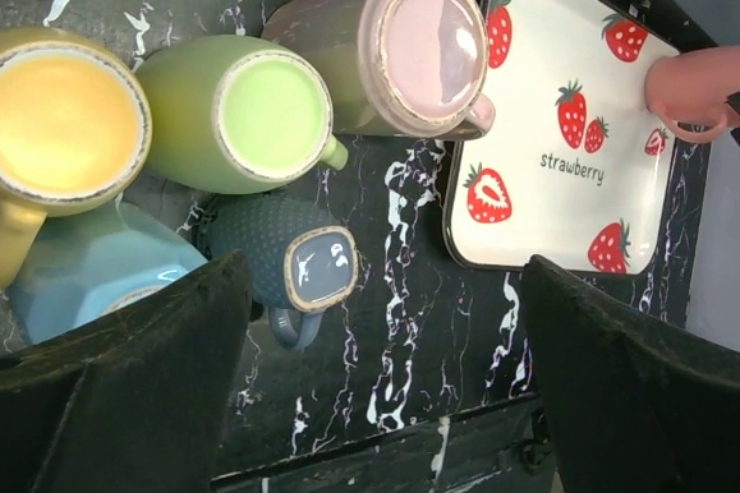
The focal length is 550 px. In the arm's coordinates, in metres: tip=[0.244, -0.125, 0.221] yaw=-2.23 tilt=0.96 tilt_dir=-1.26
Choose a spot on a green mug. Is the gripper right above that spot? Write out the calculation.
Green mug: pixel (238, 97)
Where the gripper would land: (156, 188)
Offset right in the picture ≈ 0.005 m
Offset up in the picture ≈ 0.047 m
Picture right, in the arm's axes = (cos(yaw), sin(yaw)) = (cos(-2.23), sin(-2.23)) = (-0.612, -0.790)
Picture up, in the arm's axes = (-sin(yaw), cos(yaw)) = (0.790, -0.612)
Move = offset right × picture right + offset up × picture up = 0.005 × (-0.612, -0.790) + 0.047 × (0.790, -0.612) = (0.034, -0.033) m
Target = tip + move = (0.244, -0.125) + (0.034, -0.033) = (0.278, -0.158) m
Length of the move = √(0.034² + (-0.033)²) = 0.047 m
Lined up (within 0.02 m)? 0.047 ≥ 0.02, so no
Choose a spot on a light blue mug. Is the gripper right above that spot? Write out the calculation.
Light blue mug: pixel (106, 257)
Where the gripper would land: (156, 188)
Offset right in the picture ≈ -0.046 m
Offset up in the picture ≈ -0.014 m
Picture right, in the arm's axes = (cos(yaw), sin(yaw)) = (cos(-2.23), sin(-2.23)) = (-0.612, -0.790)
Picture up, in the arm's axes = (-sin(yaw), cos(yaw)) = (0.790, -0.612)
Move = offset right × picture right + offset up × picture up = -0.046 × (-0.612, -0.790) + (-0.014) × (0.790, -0.612) = (0.017, 0.045) m
Target = tip + move = (0.244, -0.125) + (0.017, 0.045) = (0.261, -0.080) m
Length of the move = √(0.017² + 0.045²) = 0.048 m
Lined up (within 0.02 m)? 0.048 ≥ 0.02, so no
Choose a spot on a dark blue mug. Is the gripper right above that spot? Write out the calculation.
Dark blue mug: pixel (299, 247)
Where the gripper would land: (156, 188)
Offset right in the picture ≈ 0.041 m
Offset up in the picture ≈ -0.023 m
Picture right, in the arm's axes = (cos(yaw), sin(yaw)) = (cos(-2.23), sin(-2.23)) = (-0.612, -0.790)
Picture up, in the arm's axes = (-sin(yaw), cos(yaw)) = (0.790, -0.612)
Move = offset right × picture right + offset up × picture up = 0.041 × (-0.612, -0.790) + (-0.023) × (0.790, -0.612) = (-0.043, -0.018) m
Target = tip + move = (0.244, -0.125) + (-0.043, -0.018) = (0.201, -0.143) m
Length of the move = √((-0.043)² + (-0.018)²) = 0.047 m
Lined up (within 0.02 m)? 0.047 ≥ 0.02, so no
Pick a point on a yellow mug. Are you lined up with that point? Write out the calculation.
Yellow mug: pixel (38, 113)
Where the gripper would land: (156, 188)
Offset right in the picture ≈ -0.065 m
Offset up in the picture ≈ 0.041 m
Picture right, in the arm's axes = (cos(yaw), sin(yaw)) = (cos(-2.23), sin(-2.23)) = (-0.612, -0.790)
Picture up, in the arm's axes = (-sin(yaw), cos(yaw)) = (0.790, -0.612)
Move = offset right × picture right + offset up × picture up = -0.065 × (-0.612, -0.790) + 0.041 × (0.790, -0.612) = (0.072, 0.026) m
Target = tip + move = (0.244, -0.125) + (0.072, 0.026) = (0.316, -0.099) m
Length of the move = √(0.072² + 0.026²) = 0.077 m
Lined up (within 0.02 m)? 0.077 ≥ 0.02, so no
